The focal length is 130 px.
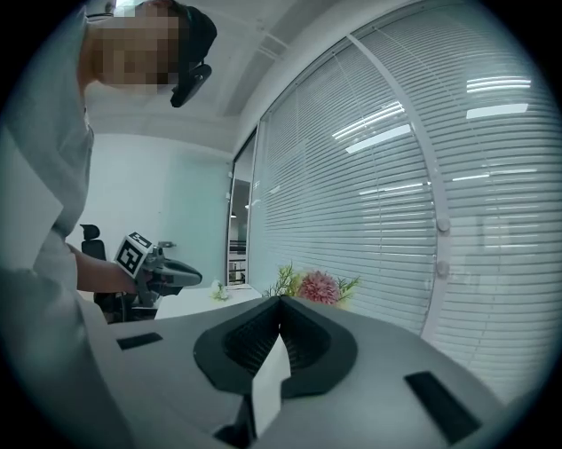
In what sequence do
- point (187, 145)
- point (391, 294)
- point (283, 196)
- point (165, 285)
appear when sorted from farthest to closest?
point (187, 145) > point (283, 196) > point (391, 294) > point (165, 285)

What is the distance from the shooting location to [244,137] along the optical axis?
1.51 metres

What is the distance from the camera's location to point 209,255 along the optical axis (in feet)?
5.49

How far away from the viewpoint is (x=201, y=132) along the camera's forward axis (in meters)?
1.72

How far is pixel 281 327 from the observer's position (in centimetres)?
9.5

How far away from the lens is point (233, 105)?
1836 millimetres

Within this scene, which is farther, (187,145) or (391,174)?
(187,145)

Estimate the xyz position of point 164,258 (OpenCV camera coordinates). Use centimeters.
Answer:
(-29.9, 8.7, 27.6)

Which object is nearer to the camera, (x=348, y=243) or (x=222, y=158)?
(x=348, y=243)

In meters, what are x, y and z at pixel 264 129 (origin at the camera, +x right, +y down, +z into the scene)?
(-0.167, -0.933, 1.150)

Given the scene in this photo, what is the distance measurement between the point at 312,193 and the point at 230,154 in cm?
189.9

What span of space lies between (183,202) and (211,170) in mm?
609

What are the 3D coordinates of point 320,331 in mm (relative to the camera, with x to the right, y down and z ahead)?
(22, 58, 60)

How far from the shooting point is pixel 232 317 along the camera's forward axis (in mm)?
70

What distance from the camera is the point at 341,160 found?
483mm

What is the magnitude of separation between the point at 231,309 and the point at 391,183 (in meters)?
0.48

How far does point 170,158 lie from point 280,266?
2020mm

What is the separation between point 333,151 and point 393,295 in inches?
22.59

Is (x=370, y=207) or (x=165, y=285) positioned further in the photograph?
(x=370, y=207)

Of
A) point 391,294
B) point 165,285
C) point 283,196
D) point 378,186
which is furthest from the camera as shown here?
point 283,196

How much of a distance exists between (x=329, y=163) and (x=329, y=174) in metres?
0.05

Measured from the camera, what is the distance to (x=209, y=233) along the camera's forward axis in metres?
1.70

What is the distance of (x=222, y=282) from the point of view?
173.9 cm
